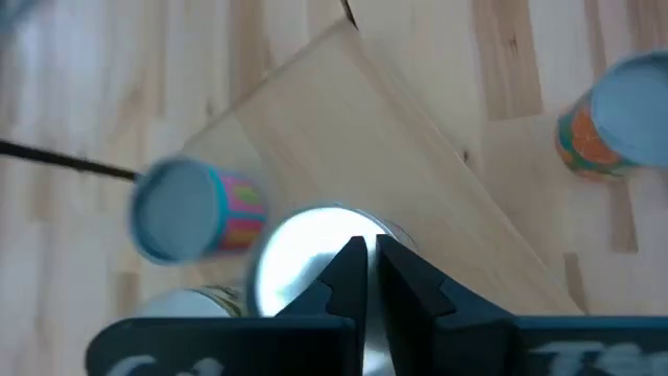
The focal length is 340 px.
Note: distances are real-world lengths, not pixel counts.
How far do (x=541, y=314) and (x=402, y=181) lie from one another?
0.374 ft

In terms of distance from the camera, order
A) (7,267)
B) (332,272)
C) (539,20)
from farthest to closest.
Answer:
(7,267), (539,20), (332,272)

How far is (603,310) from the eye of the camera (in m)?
0.225

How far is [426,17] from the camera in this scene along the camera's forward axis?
0.901 feet

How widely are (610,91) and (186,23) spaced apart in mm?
360

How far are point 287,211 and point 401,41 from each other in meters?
0.168

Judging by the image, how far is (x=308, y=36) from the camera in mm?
300

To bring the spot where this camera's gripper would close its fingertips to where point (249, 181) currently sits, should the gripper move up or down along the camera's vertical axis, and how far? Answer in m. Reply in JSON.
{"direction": "up", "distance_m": 0.026}

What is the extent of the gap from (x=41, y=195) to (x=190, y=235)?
28.5 cm

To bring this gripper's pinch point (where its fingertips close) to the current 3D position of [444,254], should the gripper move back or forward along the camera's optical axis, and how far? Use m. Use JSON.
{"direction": "forward", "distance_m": 0.103}

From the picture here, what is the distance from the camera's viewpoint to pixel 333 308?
0.200ft

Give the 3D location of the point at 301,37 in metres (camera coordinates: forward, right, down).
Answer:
(0.302, -0.032, -0.138)

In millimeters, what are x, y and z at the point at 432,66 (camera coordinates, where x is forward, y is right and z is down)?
(269, 76, -100)

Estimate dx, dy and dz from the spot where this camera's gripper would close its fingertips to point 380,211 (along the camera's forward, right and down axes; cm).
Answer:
(11.6, 1.9, -0.6)

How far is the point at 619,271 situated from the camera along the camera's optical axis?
224mm

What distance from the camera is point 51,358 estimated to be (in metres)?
0.345

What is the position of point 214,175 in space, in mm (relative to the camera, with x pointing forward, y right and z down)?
(203, -74, -9)

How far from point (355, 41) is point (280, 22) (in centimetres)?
10.5

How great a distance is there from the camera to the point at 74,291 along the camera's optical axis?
1.126 ft

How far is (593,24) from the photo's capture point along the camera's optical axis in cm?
24.1

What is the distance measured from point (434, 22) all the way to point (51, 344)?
1.582ft

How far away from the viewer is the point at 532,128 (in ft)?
0.806

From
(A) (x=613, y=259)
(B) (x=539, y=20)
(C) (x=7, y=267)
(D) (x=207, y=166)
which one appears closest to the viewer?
(D) (x=207, y=166)

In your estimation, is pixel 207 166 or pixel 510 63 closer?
pixel 207 166

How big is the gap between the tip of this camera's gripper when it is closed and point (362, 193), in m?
0.122

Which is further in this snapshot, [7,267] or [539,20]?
[7,267]

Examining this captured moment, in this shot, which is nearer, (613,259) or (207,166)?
(207,166)
